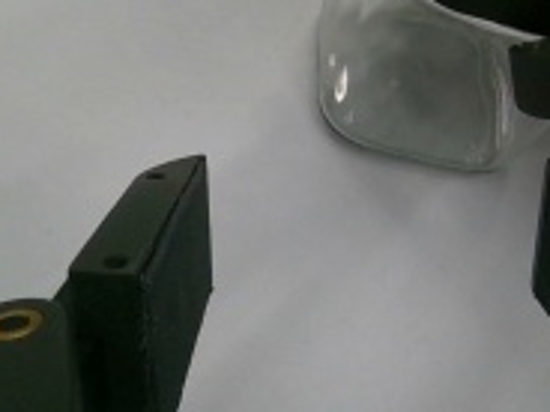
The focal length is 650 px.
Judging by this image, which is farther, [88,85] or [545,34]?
[88,85]

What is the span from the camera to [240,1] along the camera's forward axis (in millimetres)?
225

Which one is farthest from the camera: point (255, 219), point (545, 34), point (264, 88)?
point (264, 88)

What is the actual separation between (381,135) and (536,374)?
0.086m

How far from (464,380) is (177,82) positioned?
0.122m

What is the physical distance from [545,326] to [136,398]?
154mm

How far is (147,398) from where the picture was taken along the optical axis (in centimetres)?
7.5

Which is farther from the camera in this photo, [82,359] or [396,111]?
[396,111]

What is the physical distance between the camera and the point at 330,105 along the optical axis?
0.208 m

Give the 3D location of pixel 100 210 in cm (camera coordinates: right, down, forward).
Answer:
(-4.6, 0.1, 17.6)

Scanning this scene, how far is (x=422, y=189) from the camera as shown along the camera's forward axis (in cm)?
20.6

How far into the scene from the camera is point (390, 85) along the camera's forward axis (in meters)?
0.214

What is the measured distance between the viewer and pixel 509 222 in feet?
0.685

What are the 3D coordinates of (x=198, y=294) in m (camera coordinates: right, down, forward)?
(-0.011, 0.013, 0.099)

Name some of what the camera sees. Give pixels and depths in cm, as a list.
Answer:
- container (416,94): 21.6 cm

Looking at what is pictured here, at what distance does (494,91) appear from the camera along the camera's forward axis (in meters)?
0.227

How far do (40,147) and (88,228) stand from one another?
0.028 m

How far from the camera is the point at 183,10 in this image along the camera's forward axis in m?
0.217
